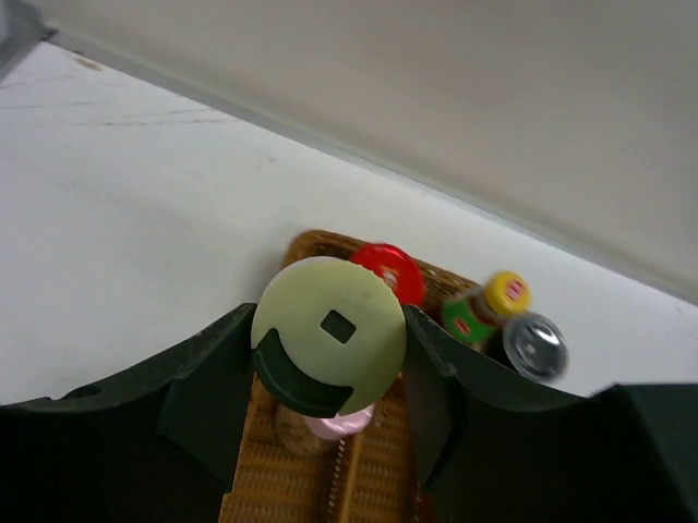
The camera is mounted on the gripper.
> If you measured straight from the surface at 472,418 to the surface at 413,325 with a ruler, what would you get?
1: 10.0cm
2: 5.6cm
2
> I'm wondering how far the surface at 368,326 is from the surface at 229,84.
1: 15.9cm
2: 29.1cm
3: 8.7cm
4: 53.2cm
4
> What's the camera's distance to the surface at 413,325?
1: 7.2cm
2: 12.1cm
2
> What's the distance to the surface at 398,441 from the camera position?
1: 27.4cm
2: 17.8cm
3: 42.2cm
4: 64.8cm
3
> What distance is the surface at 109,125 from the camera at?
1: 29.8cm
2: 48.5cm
2
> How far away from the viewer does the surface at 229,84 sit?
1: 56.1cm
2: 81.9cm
1
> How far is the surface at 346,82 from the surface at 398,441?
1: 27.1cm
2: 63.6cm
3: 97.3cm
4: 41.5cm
4
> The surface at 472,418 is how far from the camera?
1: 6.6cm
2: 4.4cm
1
